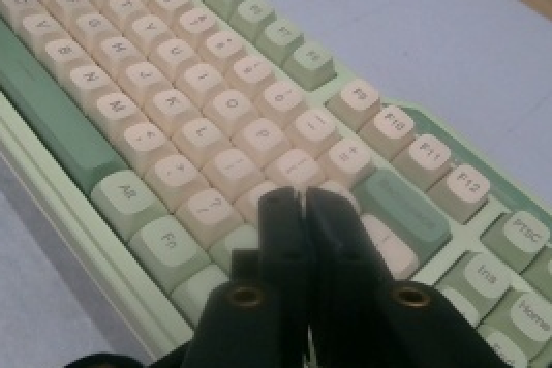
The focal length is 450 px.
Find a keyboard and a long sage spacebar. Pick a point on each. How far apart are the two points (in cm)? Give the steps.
Keyboard: at (160, 102), depth ≈ 17.5 cm
Long sage spacebar: at (71, 137), depth ≈ 16.0 cm
Offset in the image plane ≈ 3.3 cm
Depth offset = 17.5 - 16.0 = 1.5 cm
Total distance = √(offset in the image plane² + depth offset²) = √(3.3² + 1.5²) = 3.6 cm
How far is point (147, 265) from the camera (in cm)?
14.5
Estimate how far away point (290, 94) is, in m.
0.18
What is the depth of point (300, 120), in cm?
17.8
